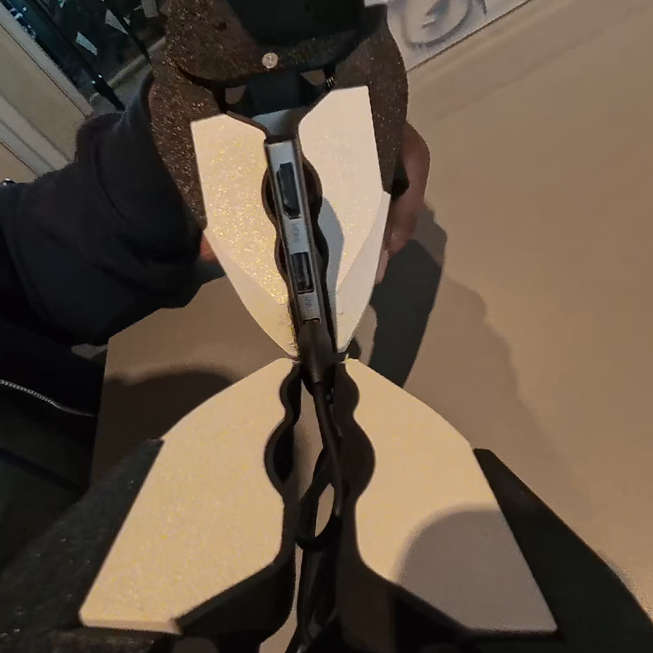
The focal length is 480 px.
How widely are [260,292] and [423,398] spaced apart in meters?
0.10

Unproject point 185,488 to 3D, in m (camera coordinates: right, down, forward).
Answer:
(-0.025, 0.029, 0.080)

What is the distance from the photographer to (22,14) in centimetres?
369.9

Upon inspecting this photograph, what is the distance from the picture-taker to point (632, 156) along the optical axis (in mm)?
248

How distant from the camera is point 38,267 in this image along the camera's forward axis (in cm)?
30.9

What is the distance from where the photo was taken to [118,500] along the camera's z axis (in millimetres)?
77

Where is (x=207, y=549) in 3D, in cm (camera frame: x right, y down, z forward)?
(-1.9, 3.5, 6.8)

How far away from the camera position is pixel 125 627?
57 mm

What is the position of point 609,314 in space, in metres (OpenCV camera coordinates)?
(0.117, -0.002, 0.204)

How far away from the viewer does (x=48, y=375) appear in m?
0.32

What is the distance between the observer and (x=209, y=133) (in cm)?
18.1

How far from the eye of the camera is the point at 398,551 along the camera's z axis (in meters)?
0.07

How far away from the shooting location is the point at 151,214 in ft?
0.94
